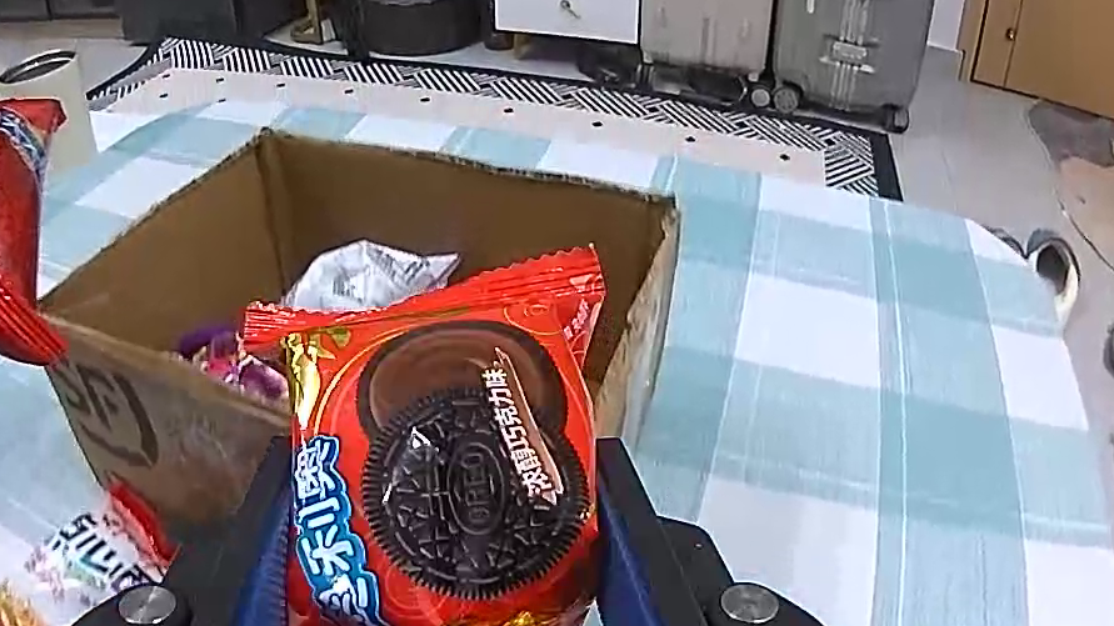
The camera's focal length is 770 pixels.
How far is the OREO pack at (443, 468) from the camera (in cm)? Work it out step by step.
Actual size ≈ 4.4 cm
Endpoints: (292, 484), (597, 452)
Size in the image = √((597 − 292)² + (484 − 452)²) = 307 px
Distance = focal length × actual size ÷ size in the image = 770 × 4.4 ÷ 307 = 11.0 cm
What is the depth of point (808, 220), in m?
0.513
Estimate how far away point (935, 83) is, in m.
2.252
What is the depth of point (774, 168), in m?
1.664
